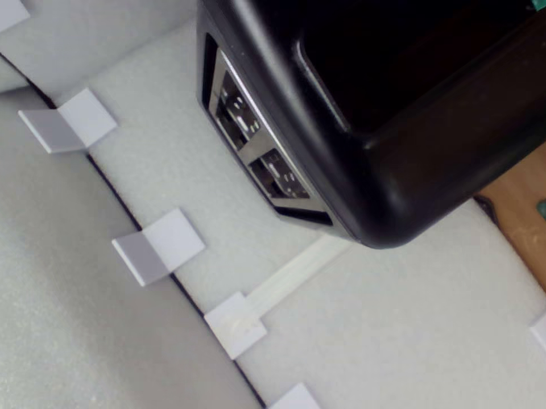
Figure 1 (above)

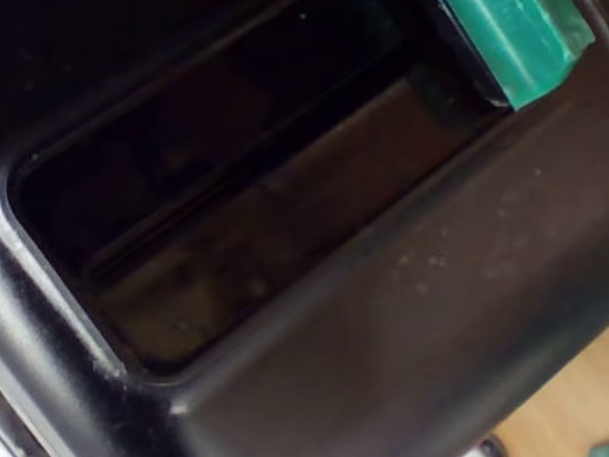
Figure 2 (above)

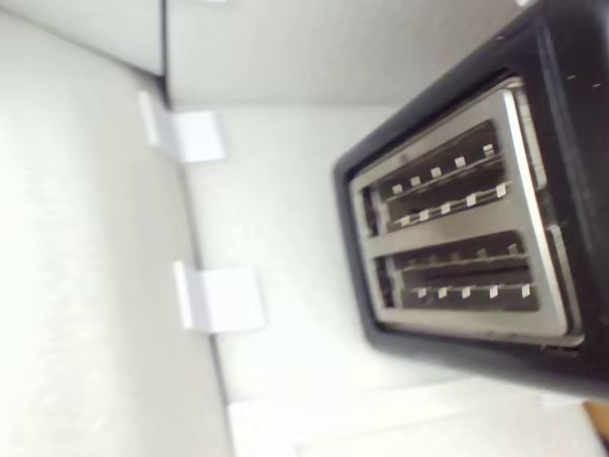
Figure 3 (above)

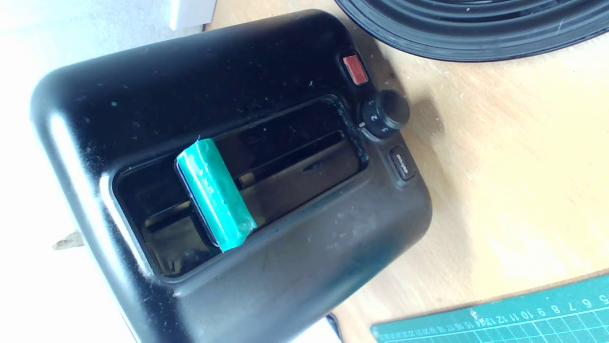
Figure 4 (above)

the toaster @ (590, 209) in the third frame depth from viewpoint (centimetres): 22.7
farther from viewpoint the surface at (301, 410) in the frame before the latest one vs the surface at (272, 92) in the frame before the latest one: surface at (272, 92) in the frame before the latest one
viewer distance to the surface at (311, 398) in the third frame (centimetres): 45.2
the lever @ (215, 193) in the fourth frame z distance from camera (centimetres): 17.3
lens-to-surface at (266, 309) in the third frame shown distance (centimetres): 47.6
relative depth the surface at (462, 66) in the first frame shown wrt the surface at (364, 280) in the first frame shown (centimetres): -29.4
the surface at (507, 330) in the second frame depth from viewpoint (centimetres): 24.3
